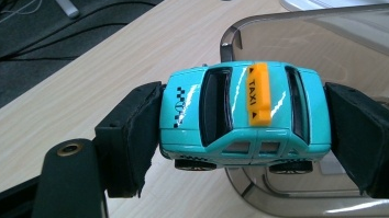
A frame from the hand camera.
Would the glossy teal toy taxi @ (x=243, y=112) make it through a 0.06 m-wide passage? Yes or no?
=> yes
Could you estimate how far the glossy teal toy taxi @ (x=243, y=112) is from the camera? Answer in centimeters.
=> 6.7 cm
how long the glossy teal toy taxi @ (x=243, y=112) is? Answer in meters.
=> 0.054 m
